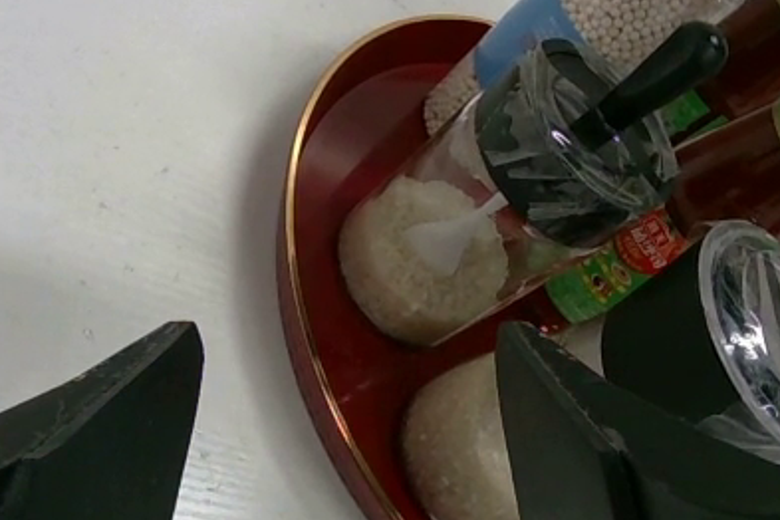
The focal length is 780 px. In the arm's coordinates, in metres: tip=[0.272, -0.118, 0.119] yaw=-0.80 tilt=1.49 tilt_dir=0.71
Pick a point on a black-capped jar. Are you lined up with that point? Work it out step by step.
Black-capped jar: at (568, 155)
Where the gripper would land if lowered straight down: (148, 482)
Offset right in the image ~ 0.067 m
Offset up in the image ~ 0.072 m
Image right, in the arm's axes = (cos(yaw), sin(yaw)) = (cos(-0.80), sin(-0.80)) = (0.697, -0.717)
Image up, in the arm's axes = (-sin(yaw), cos(yaw)) = (0.717, 0.697)
Move = offset right * image right + offset up * image up = 0.067 * (0.697, -0.717) + 0.072 * (0.717, 0.697) = (0.098, 0.002) m
Goal = tip + move = (0.272, -0.118) + (0.098, 0.002) = (0.370, -0.116) m
Distance to move = sqrt(0.098**2 + 0.002**2) = 0.098 m
Lined up (within 0.02 m)? 0.098 >= 0.02, so no
